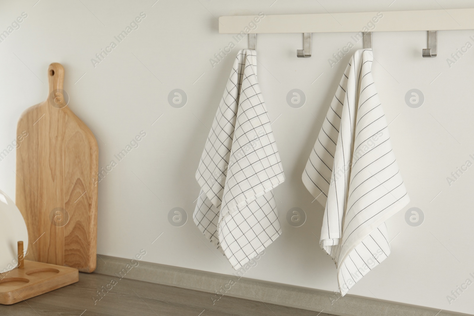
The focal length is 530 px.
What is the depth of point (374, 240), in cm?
83.6
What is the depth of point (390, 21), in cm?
84.2
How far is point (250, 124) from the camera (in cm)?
87.2
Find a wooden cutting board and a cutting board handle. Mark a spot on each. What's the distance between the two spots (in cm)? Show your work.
Wooden cutting board: at (57, 180), depth ≈ 106.8 cm
Cutting board handle: at (56, 85), depth ≈ 106.3 cm
Offset in the image plane ≈ 19.3 cm
Depth offset = 106.8 - 106.3 = 0.5 cm
Straight-line distance = √(offset in the image plane² + depth offset²) = √(19.3² + 0.5²) = 19.3 cm
